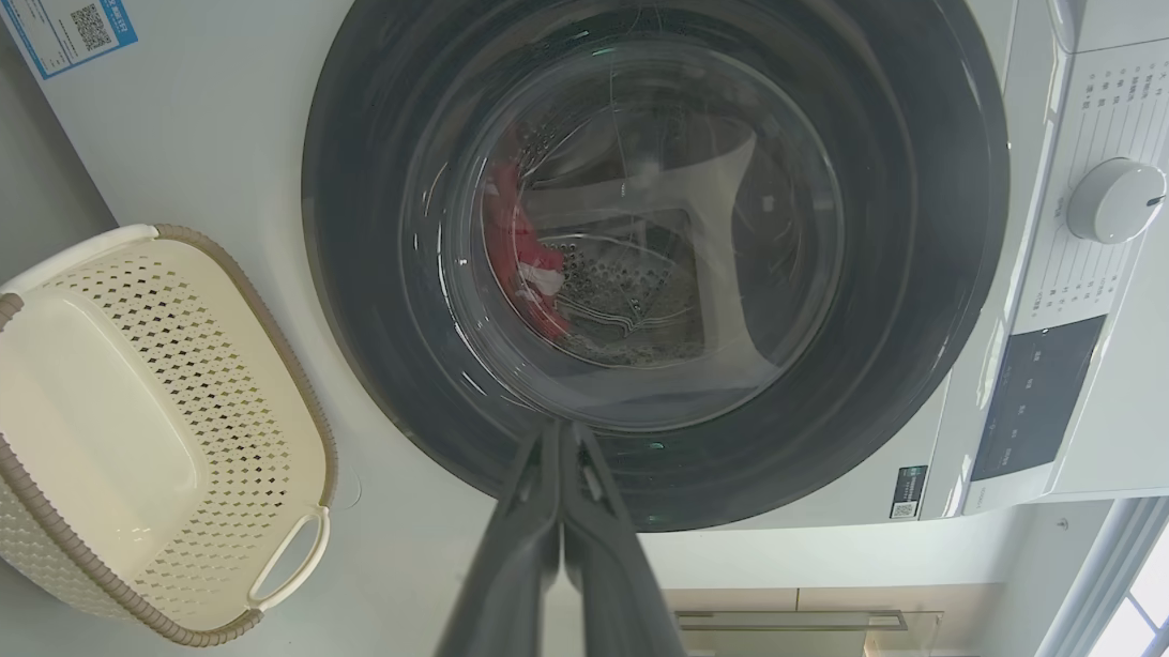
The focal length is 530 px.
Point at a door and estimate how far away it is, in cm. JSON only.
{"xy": [935, 183], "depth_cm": 28.7}
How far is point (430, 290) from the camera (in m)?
0.393
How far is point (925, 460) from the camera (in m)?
0.428
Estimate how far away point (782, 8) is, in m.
0.282
